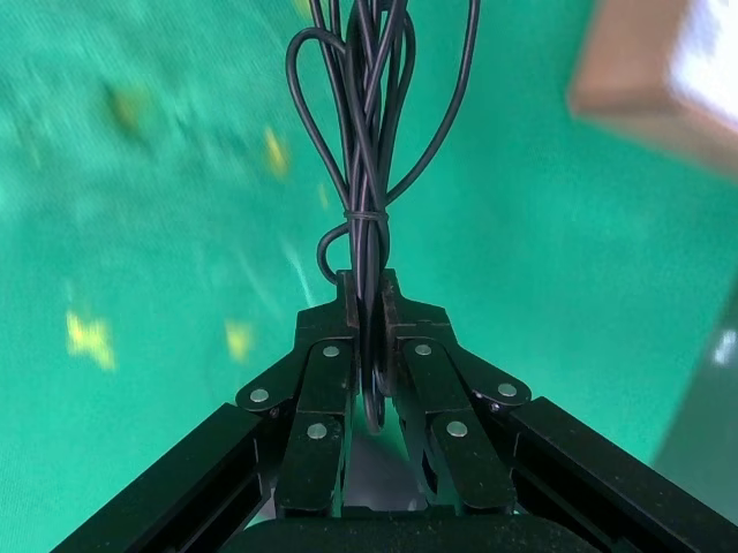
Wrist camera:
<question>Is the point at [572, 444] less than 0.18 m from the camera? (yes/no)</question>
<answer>Yes.</answer>
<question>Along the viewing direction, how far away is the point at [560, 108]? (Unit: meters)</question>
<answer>That's 0.268 m.</answer>
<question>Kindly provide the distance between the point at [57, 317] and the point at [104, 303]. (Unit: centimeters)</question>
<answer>1.8 cm or so.</answer>
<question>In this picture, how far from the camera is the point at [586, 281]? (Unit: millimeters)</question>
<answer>The camera is 316 mm from the point at [586, 281].</answer>
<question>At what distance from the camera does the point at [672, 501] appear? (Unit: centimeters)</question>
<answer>Estimated at 7.8 cm.</answer>
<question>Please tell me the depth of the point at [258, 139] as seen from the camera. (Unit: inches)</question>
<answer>About 8.0 in.</answer>
